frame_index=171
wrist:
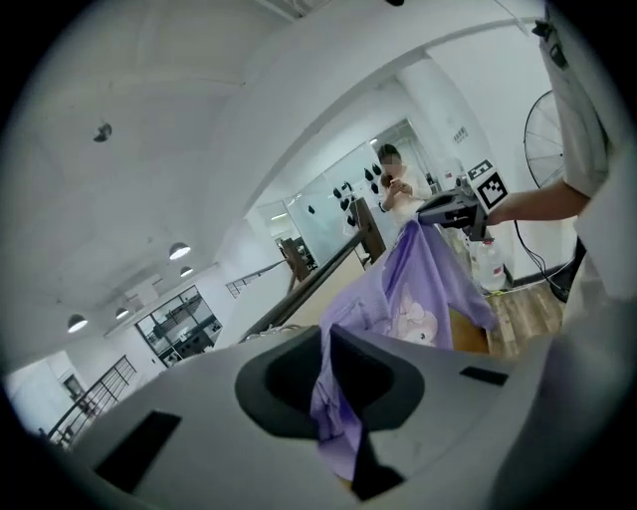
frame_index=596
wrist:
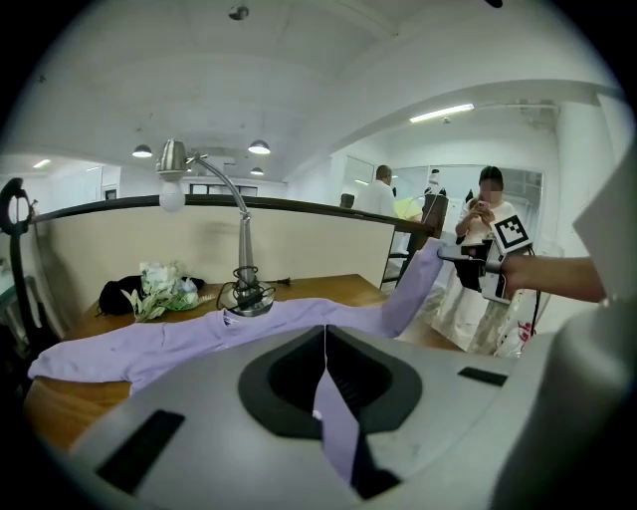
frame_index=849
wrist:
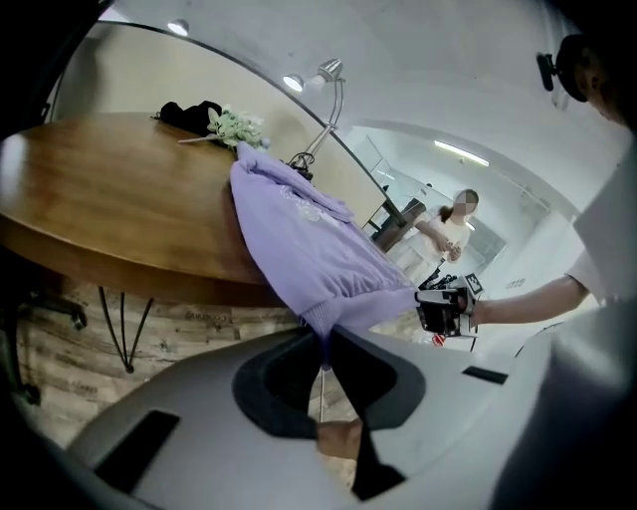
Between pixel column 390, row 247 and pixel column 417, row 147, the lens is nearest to pixel column 390, row 247.
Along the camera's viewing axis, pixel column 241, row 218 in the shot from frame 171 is 3.12 m out.
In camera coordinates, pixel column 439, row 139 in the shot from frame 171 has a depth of 1.76 m.
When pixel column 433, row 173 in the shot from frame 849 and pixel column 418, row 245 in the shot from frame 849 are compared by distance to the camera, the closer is pixel column 418, row 245 in the shot from frame 849.
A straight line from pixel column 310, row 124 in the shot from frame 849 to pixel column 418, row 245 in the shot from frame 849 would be 1.25 m long.
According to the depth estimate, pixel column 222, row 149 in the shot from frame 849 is 0.29 m from the camera.
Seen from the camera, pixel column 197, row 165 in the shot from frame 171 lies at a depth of 2.19 m.
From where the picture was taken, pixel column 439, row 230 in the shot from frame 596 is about 1.04 m away.
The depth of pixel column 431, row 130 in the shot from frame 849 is 1.27 m.
